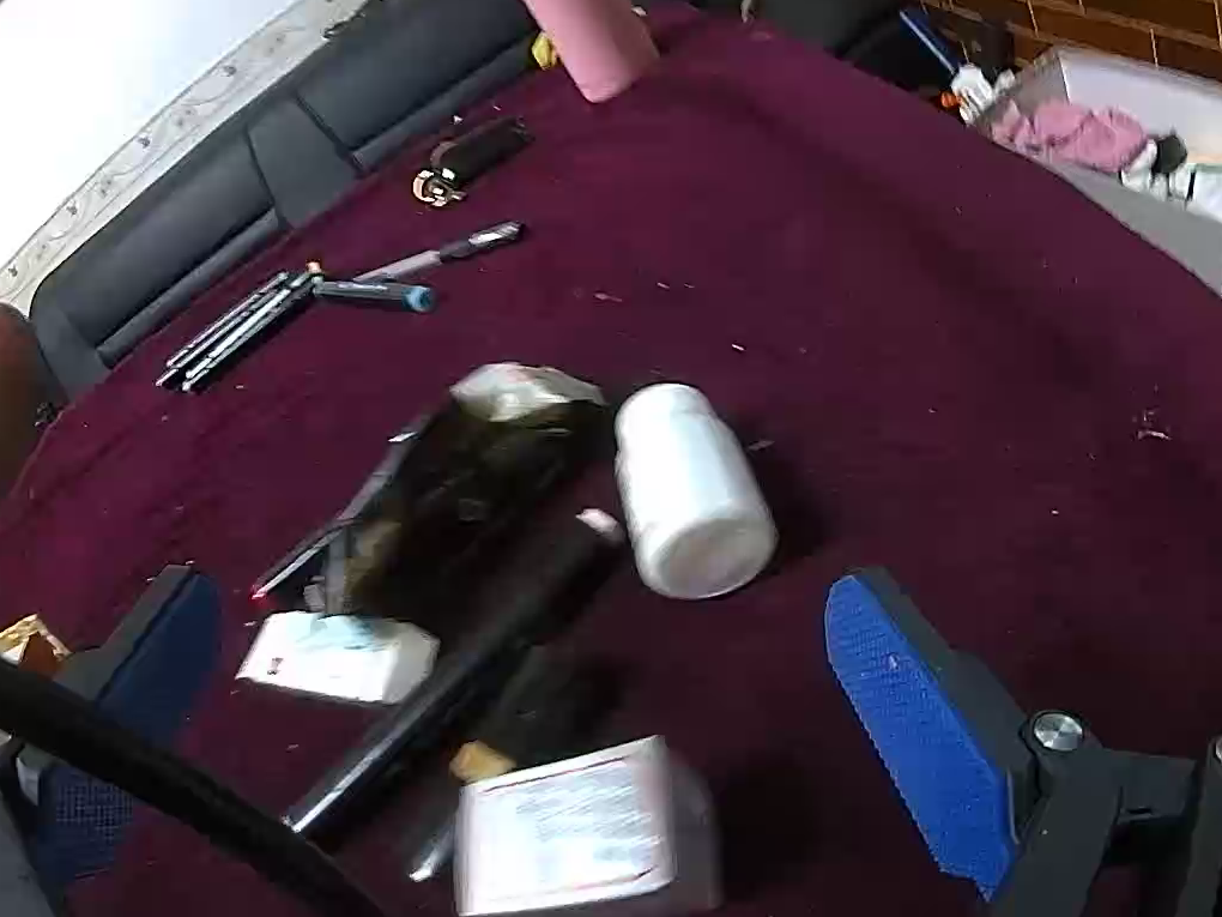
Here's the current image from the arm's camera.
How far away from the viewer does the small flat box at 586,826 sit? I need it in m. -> It's about 0.128m away.
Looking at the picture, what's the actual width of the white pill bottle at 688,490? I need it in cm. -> The white pill bottle at 688,490: about 3.7cm.
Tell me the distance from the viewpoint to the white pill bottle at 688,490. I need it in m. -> Approximately 0.182m.
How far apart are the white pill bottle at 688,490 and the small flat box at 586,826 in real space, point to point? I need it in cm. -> That's roughly 8.7cm.
